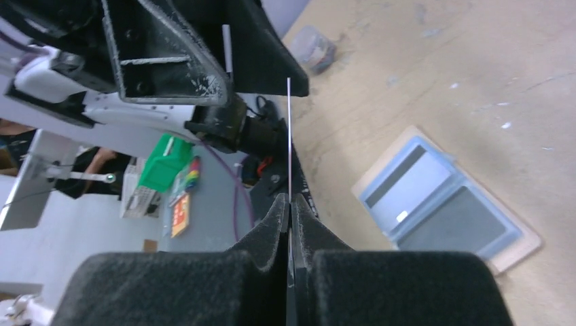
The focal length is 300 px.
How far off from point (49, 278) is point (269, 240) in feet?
8.860

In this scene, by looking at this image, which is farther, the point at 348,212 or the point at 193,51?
the point at 348,212

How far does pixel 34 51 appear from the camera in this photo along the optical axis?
0.385 meters

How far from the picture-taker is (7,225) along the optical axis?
0.985m

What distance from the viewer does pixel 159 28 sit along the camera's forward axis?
0.162 m

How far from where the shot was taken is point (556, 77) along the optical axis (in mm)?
238

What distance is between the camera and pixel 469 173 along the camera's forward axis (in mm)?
269

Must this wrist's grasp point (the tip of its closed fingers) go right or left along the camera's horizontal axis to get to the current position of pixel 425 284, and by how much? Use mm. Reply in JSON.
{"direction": "right", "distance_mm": 16}

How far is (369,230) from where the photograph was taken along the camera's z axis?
0.333 m

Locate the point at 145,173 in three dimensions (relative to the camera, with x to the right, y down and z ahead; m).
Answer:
(-0.445, 0.016, 0.879)

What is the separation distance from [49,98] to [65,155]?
81.4 cm

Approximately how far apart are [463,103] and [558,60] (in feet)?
0.245

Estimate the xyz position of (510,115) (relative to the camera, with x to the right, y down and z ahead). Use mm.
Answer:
(190, -46, 255)

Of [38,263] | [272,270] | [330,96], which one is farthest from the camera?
[38,263]

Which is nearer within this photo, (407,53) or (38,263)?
(407,53)

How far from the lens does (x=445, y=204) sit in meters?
0.270

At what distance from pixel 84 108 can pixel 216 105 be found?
1.459 ft

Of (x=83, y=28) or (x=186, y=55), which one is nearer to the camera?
(x=186, y=55)

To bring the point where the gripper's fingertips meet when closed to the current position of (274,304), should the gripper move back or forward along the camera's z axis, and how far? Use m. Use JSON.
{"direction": "back", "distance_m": 0.094}

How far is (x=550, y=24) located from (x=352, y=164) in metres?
0.229

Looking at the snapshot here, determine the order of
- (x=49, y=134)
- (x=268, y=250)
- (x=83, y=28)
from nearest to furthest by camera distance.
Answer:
(x=268, y=250) < (x=83, y=28) < (x=49, y=134)

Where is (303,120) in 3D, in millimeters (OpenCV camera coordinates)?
(16, -80, 496)

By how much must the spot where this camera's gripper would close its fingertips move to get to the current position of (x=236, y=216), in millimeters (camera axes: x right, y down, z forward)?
(-107, 77, 412)

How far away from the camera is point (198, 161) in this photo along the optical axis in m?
0.793

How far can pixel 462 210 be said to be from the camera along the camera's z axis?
0.259 m

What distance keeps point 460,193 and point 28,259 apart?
2.688 m

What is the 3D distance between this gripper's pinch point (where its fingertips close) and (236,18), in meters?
0.138
